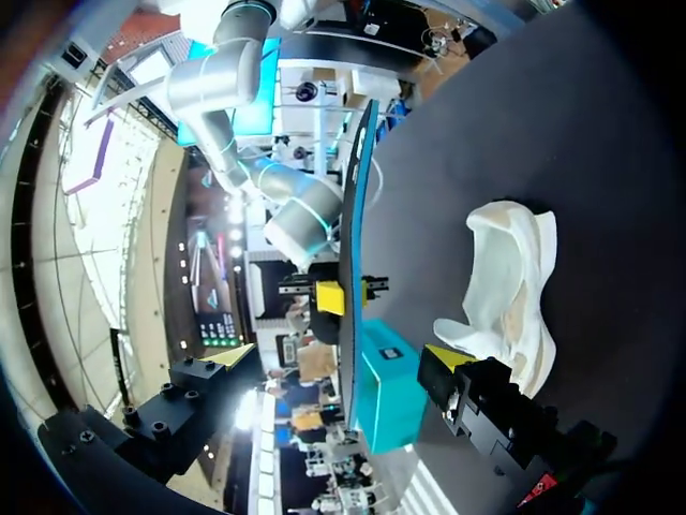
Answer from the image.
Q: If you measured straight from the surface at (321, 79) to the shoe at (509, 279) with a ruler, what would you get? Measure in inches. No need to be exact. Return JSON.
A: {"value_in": 120}
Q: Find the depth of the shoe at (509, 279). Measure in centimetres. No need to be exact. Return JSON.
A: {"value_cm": 21}
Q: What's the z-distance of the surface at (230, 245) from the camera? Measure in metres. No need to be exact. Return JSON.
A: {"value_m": 5.88}
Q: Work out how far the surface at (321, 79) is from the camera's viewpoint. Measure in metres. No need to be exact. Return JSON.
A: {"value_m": 2.15}
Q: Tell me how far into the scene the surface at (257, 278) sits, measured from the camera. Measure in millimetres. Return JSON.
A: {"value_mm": 6073}
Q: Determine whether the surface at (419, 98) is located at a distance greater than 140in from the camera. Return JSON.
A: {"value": false}
